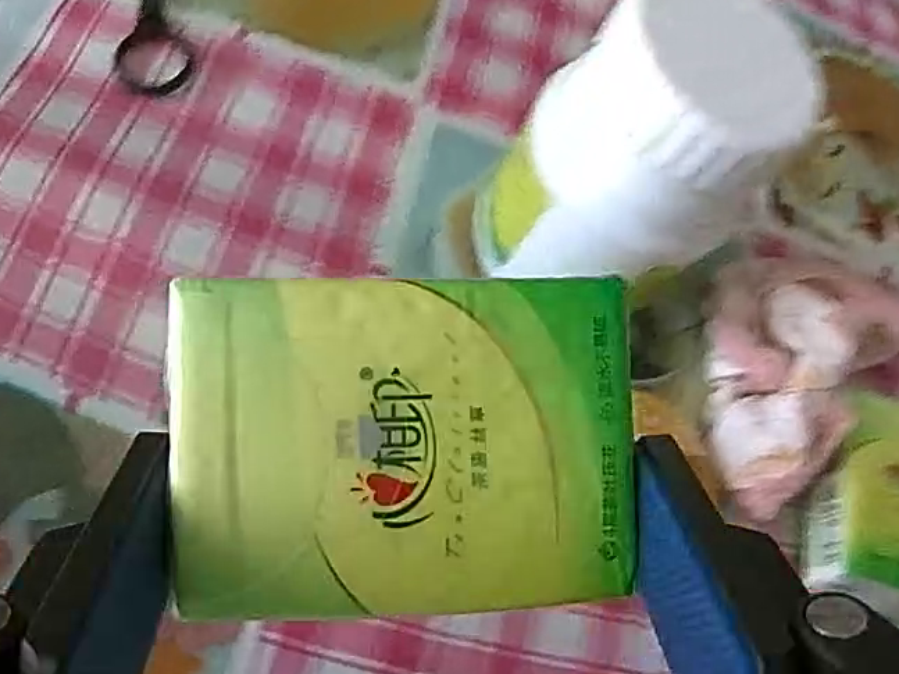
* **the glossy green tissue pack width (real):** 59 mm
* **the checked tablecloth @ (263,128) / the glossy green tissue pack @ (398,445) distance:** 163 mm
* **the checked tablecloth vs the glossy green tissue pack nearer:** the glossy green tissue pack
